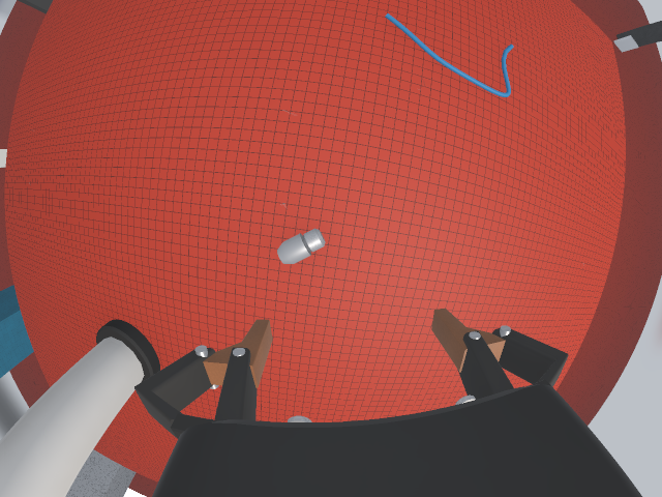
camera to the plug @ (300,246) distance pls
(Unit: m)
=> About 0.189m.
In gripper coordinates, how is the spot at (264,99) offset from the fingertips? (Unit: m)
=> Left: 0.061m, up: 0.130m, forward: 0.107m.
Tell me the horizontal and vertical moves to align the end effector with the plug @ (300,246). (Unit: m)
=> Left: 0.031m, up: 0.015m.
